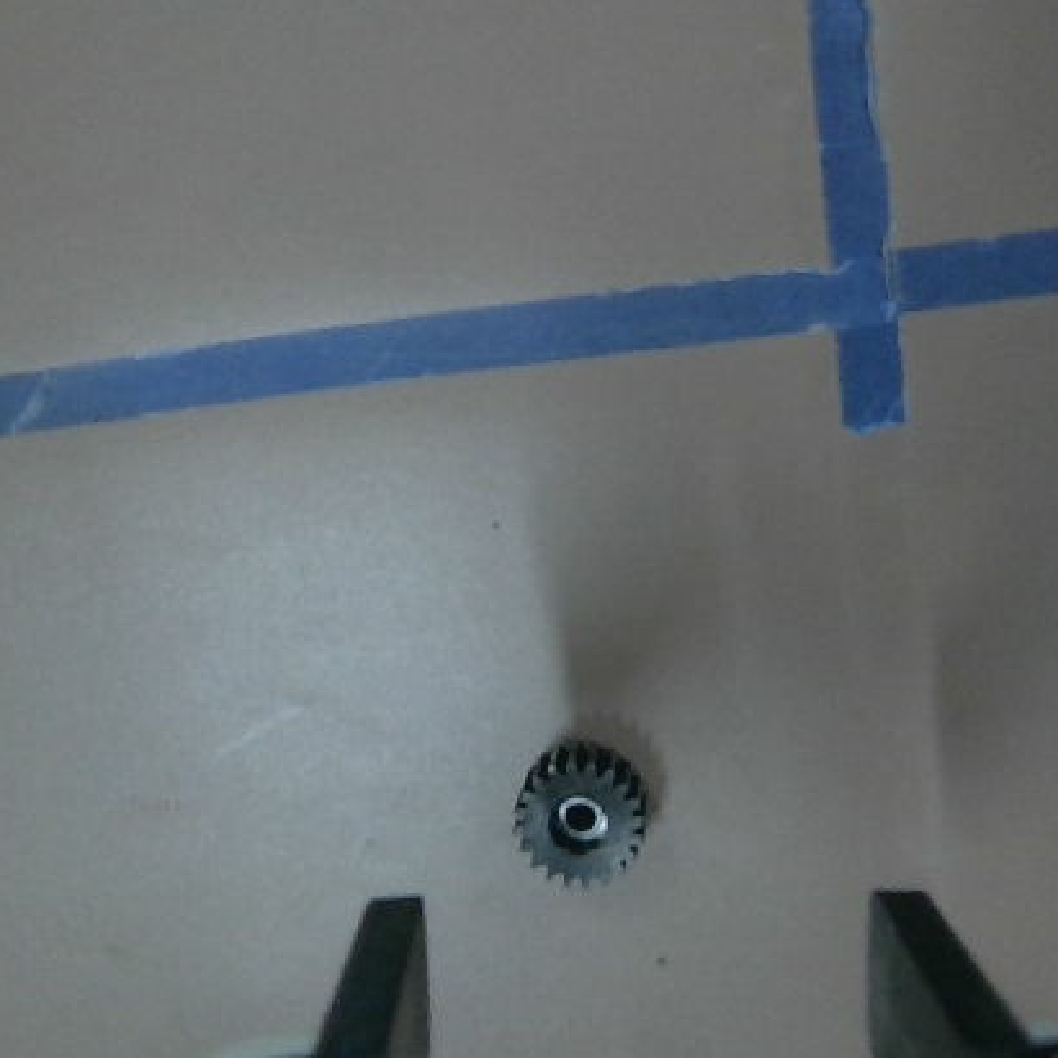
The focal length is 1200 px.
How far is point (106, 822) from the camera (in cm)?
21.5
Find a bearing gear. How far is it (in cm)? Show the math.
Pixel: (583, 801)
Endpoints: (563, 878), (601, 747)
Size in pixels = sqrt((601 - 563)**2 + (878 - 747)**2) = 136 px
Physical size ~ 2.2 cm
Distance = focal length * physical size / size in pixels = 1200 * 2.2 / 136 = 19.4 cm
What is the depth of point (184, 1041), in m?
0.220
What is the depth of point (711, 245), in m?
0.190
